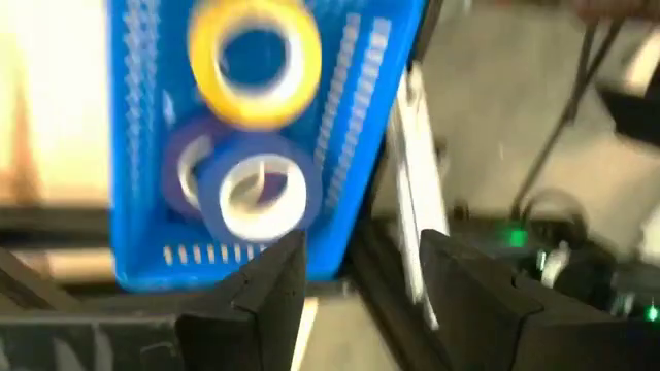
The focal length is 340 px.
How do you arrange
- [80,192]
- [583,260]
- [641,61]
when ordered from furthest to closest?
[641,61]
[583,260]
[80,192]

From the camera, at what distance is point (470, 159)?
139.9cm

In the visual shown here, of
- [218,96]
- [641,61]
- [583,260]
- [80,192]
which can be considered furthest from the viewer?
[641,61]

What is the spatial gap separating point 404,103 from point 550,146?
5.455ft

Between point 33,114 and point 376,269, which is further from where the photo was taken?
point 376,269

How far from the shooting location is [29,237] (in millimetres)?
173

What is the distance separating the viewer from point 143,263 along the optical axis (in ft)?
0.540

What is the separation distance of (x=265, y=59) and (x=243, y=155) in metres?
0.054

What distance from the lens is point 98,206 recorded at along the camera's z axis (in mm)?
192

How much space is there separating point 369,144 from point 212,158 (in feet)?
0.260

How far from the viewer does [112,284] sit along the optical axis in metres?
0.215

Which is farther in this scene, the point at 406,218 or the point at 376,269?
the point at 376,269

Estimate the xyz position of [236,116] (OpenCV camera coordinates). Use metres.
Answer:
(-0.048, -0.037, 0.168)

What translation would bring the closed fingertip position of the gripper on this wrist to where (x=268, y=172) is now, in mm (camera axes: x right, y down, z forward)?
(-44, -28, 68)

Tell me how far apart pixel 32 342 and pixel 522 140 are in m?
1.683

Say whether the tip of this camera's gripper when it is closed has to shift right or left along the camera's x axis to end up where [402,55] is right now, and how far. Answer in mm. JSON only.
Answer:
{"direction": "right", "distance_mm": 22}

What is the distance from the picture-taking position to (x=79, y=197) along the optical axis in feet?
0.618

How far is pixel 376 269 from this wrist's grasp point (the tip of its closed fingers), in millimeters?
118

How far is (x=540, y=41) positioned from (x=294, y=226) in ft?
4.656

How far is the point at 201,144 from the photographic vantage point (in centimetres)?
17.0

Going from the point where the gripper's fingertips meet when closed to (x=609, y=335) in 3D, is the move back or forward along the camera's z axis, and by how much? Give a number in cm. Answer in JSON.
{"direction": "back", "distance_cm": 6.9}

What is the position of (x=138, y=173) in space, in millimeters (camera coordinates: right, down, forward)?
(-85, -7, 146)

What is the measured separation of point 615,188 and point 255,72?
8.148 ft

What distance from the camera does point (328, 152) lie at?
20.0cm

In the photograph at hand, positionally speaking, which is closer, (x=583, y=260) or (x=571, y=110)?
(x=583, y=260)

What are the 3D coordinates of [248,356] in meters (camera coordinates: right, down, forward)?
(-0.014, 0.027, 0.054)

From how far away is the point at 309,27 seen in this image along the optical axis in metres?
0.155
